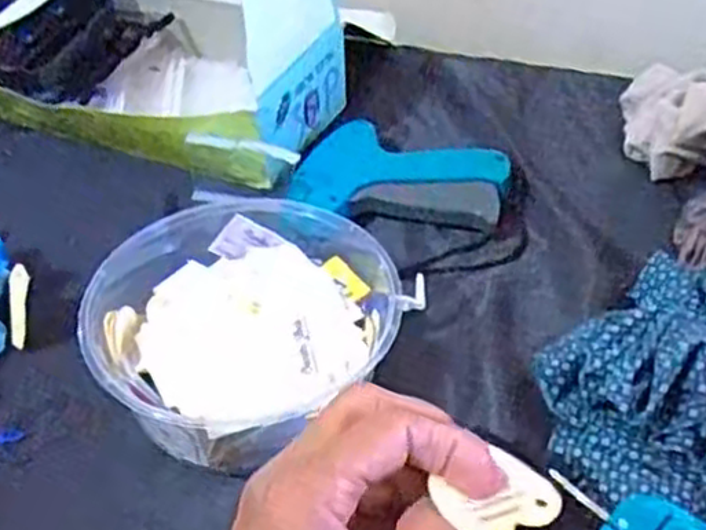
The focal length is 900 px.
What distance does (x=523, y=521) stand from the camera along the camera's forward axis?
30.5cm

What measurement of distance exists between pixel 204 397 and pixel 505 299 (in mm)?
179

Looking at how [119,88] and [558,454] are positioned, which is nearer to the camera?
[558,454]

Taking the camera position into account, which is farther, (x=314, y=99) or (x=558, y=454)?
(x=314, y=99)

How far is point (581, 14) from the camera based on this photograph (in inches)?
28.41

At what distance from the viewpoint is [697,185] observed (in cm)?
54.6

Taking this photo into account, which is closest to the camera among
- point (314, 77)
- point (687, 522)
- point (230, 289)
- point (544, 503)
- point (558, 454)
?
point (687, 522)

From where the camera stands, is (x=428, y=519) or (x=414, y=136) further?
(x=414, y=136)

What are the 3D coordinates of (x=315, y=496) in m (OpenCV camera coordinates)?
(-0.012, 0.073, 0.282)

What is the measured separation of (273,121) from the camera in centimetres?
53.9

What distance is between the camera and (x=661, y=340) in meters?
0.40

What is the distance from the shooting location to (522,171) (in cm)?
55.9

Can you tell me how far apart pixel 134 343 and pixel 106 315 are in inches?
0.73

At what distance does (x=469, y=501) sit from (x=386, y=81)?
0.41 m

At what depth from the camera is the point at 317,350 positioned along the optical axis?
0.40 meters

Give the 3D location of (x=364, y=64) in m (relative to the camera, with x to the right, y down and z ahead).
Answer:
(0.007, -0.150, 0.678)

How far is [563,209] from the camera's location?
53.7 cm

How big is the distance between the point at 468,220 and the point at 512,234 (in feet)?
0.09

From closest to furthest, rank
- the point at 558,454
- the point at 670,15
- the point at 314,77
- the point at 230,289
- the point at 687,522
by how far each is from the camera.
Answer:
the point at 687,522 → the point at 558,454 → the point at 230,289 → the point at 314,77 → the point at 670,15

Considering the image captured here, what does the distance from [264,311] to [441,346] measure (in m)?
0.09

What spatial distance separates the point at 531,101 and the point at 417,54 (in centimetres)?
10.4

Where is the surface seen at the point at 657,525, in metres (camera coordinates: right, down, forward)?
(0.087, 0.075, 0.269)

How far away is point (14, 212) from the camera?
1.924 ft
